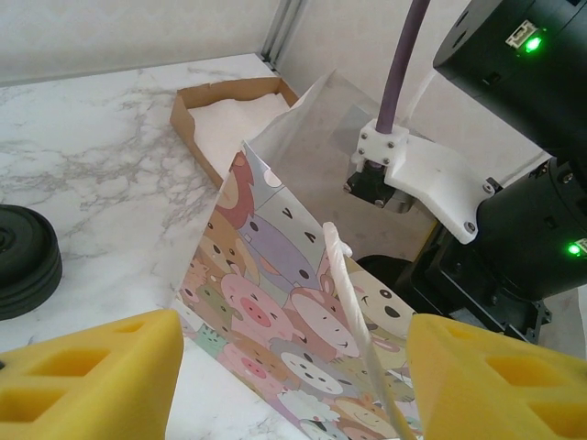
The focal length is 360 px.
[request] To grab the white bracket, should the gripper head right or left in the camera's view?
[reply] right
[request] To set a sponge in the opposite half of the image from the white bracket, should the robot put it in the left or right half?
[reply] left
